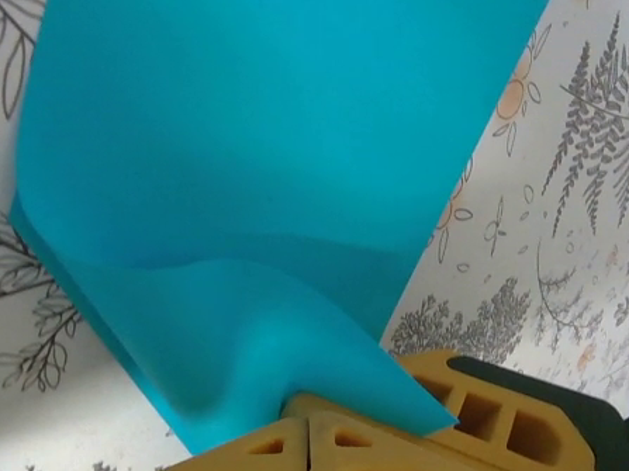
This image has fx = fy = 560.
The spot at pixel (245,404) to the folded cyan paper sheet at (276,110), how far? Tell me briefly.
approx 0.055 metres
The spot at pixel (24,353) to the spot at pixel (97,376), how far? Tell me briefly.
approx 0.014 metres
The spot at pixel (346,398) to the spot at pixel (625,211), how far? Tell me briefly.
approx 0.208 metres
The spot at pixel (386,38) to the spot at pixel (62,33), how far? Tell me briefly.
approx 0.060 metres
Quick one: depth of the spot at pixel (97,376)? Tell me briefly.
About 0.095 metres from the camera.
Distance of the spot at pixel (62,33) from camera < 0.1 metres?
Yes.
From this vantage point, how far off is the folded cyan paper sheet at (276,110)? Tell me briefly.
Looks like 0.097 metres.
